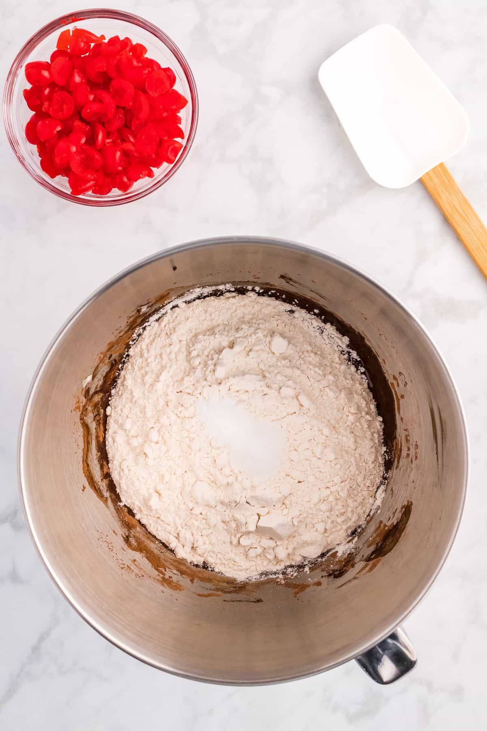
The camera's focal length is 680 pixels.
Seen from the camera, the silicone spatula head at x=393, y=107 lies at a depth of 411 mm.
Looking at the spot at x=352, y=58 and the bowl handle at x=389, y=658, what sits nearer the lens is the bowl handle at x=389, y=658.
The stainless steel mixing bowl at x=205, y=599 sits 371 mm from the camera.
